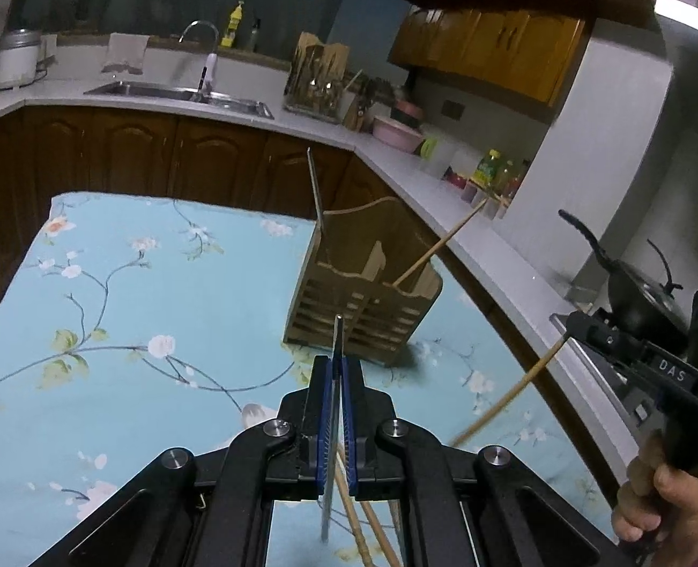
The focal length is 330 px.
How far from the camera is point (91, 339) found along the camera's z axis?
26.3 cm

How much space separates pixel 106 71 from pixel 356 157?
1.373 metres

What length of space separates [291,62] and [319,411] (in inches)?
65.74

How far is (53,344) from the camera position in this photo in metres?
0.233

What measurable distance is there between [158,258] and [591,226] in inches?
38.43

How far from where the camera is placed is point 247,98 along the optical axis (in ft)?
4.765

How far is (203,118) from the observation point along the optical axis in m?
1.014

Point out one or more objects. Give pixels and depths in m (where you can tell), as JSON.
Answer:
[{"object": "stove pan", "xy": [638, 293]}, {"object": "sink", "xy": [177, 92]}, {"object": "light blue floral cloth", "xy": [134, 304], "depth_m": 0.326}, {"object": "thin metal chopstick", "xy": [338, 342]}, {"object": "wooden utensil holder", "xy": [362, 299], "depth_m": 0.351}]

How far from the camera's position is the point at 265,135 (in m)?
1.143

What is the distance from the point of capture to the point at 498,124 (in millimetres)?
1269

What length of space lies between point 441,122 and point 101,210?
1686 millimetres

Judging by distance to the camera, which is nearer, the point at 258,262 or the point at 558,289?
the point at 258,262

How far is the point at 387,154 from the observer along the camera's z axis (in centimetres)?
138.4

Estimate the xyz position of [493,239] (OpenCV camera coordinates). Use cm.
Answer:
(43.4, -13.1, 92.1)

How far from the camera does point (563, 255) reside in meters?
0.792

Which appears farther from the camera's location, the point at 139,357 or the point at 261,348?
the point at 261,348

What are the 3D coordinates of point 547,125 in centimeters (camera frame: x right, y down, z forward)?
(80.2, -62.4, 103.8)

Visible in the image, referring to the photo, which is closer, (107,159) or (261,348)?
(261,348)
